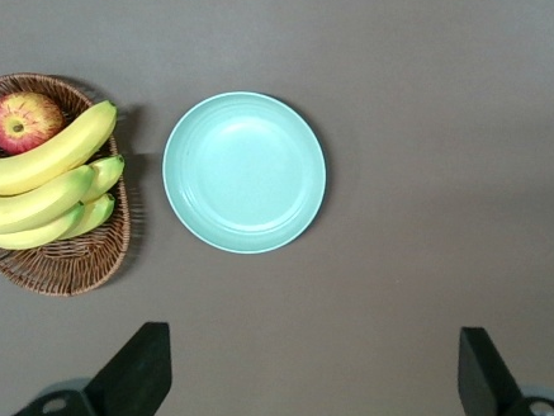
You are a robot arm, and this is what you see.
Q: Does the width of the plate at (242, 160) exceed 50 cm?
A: no
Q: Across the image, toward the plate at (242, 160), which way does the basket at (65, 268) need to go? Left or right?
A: right
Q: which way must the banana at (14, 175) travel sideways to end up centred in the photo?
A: right
